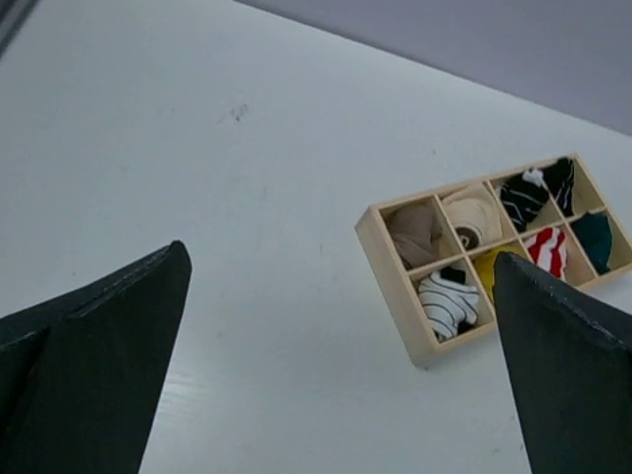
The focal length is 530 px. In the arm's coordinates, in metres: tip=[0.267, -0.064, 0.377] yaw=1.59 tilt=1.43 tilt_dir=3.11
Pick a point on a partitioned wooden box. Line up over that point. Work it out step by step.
Partitioned wooden box: pixel (397, 281)
Where the gripper would land: (211, 425)
Offset right in the image ≈ 0.156 m
Offset up in the image ≈ 0.138 m
Image right, in the arm's axes = (cos(yaw), sin(yaw)) = (cos(1.59), sin(1.59)) = (-0.019, 1.000)
Image up, in the arm's axes = (-sin(yaw), cos(yaw)) = (-1.000, -0.019)
Move = offset right × image right + offset up × image up = 0.156 × (-0.019, 1.000) + 0.138 × (-1.000, -0.019) = (-0.141, 0.153) m
Goal = tip + move = (0.267, -0.064) + (-0.141, 0.153) = (0.126, 0.089) m
Length of the move = √((-0.141)² + 0.153²) = 0.208 m
Lined up already (within 0.02 m)? 0.208 ≥ 0.02, so no
